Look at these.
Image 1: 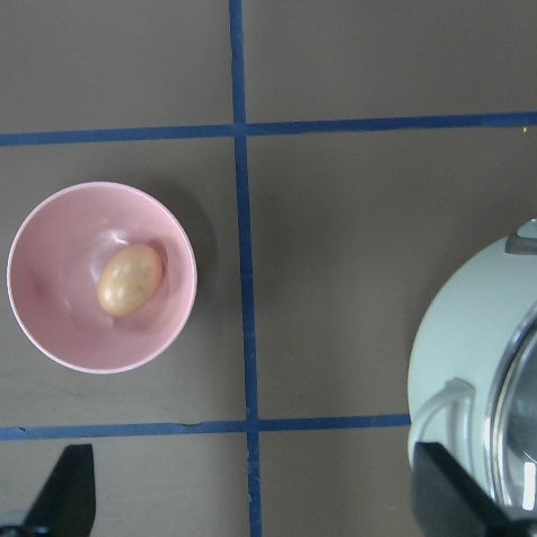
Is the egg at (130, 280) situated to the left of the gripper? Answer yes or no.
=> yes
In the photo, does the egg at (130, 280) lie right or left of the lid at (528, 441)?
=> left
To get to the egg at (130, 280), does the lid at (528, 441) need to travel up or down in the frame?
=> up
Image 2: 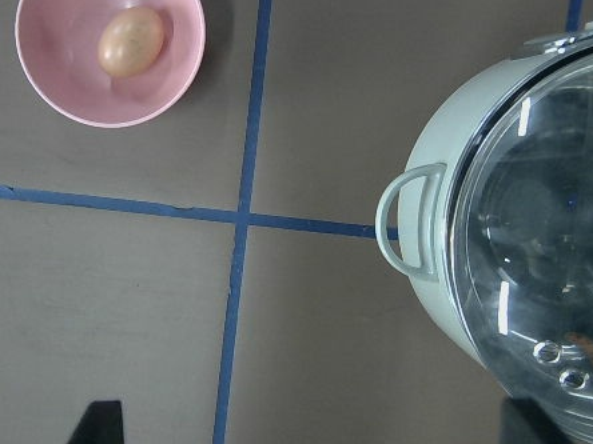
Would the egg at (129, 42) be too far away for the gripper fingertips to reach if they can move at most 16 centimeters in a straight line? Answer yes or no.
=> yes
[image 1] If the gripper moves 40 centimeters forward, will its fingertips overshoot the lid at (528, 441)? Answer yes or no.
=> yes
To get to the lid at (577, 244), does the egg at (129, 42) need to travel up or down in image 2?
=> down
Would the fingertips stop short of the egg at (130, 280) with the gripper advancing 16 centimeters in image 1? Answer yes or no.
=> yes
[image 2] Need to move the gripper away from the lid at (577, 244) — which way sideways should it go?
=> left
